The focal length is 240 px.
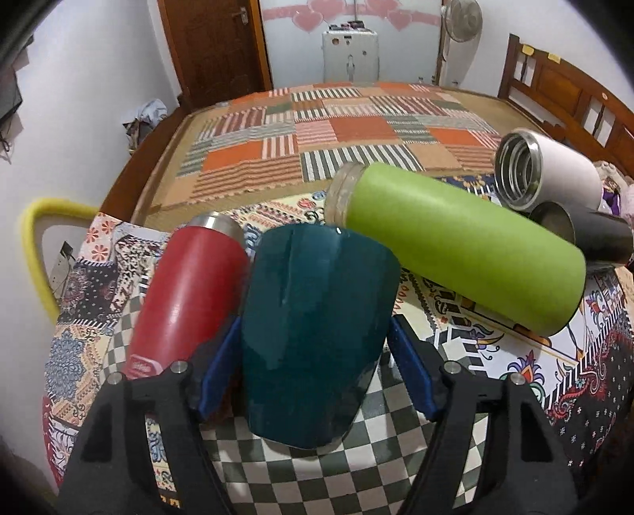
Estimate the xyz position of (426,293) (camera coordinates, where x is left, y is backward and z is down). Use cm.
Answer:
(-7.3, -15.0, 2.6)

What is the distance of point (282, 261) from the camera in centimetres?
8.3

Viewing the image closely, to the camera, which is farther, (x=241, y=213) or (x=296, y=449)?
(x=241, y=213)

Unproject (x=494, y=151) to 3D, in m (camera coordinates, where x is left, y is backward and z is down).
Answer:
(-0.567, -0.577, -0.331)

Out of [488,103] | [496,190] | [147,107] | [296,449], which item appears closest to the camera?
[296,449]

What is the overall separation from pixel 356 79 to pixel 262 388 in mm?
1734

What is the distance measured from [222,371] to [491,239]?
0.455ft

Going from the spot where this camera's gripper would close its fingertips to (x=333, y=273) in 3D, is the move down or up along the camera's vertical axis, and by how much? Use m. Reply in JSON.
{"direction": "up", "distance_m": 0.029}

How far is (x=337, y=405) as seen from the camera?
0.08 metres

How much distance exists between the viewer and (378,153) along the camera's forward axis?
56.1 centimetres

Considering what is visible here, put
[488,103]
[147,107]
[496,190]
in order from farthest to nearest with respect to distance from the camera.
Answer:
[147,107]
[488,103]
[496,190]

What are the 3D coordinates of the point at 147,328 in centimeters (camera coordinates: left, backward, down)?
(7.9, -8.9, 3.4)

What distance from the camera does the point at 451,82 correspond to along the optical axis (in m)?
1.44

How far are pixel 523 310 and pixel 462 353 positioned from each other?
0.153ft

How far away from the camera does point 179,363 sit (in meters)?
0.07

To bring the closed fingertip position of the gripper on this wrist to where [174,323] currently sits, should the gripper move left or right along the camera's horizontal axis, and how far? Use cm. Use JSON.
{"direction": "left", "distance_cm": 6.4}

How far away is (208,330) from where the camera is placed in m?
0.10

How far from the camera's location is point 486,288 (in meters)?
0.11

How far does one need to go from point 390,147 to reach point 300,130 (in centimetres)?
27.0

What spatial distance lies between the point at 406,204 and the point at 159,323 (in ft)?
0.45

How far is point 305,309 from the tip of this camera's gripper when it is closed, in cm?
5.6

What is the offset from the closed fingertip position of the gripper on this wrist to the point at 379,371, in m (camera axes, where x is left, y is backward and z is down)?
(-0.035, 0.006, 0.032)

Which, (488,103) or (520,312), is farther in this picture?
(488,103)

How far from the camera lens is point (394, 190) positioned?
0.419 feet

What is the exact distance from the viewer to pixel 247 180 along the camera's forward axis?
53.6 cm

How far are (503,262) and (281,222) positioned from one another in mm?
165

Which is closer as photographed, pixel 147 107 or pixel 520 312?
pixel 520 312
